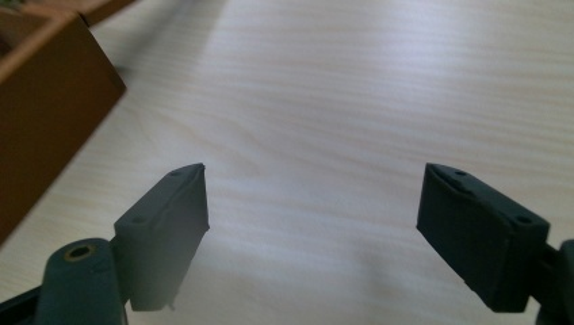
Roughly how far is the spot at pixel (61,148) from the spot at pixel (326,233) in the actual scene?

13.9 centimetres

Depth of the spot at pixel (326,233) from the viewer?

13.4 centimetres

Tell me the distance between the camera and the spot at pixel (61,148).

14.8 centimetres

Say the depth of the spot at pixel (198,38).

20.6 centimetres

Straight-line distance, the spot at pixel (54,90) to the spot at pixel (241,214)?

10.5 centimetres

Please identify which of the spot at pixel (130,198) and the spot at pixel (142,90) is nearest the camera.

the spot at pixel (130,198)

Need depth of the spot at pixel (241,214) from the camera.

13.9 centimetres

how far the spot at pixel (198,38) from the spot at pixel (130,198)

12.2 centimetres

